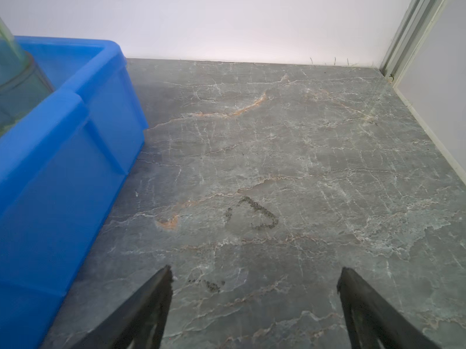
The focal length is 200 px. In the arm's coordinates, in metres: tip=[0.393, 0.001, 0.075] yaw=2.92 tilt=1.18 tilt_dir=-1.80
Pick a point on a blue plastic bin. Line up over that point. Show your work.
Blue plastic bin: pixel (49, 176)
Going straight down, the gripper lands at: (253, 303)
Error right in the image ≈ -0.118 m
Error up in the image ≈ 0.048 m
Image right, in the arm's axes = (cos(yaw), sin(yaw)) = (cos(2.92), sin(2.92)) = (-0.976, 0.220)
Image up, in the arm's axes = (-sin(yaw), cos(yaw)) = (-0.220, -0.976)
Move = error right × image right + error up × image up = -0.118 × (-0.976, 0.220) + 0.048 × (-0.220, -0.976) = (0.105, -0.073) m
New position = tip + move = (0.393, 0.001) + (0.105, -0.073) = (0.498, -0.072) m
Distance to move = √(0.105² + (-0.073)²) = 0.128 m
Already lined up (within 0.02 m)? 0.128 ≥ 0.02, so no
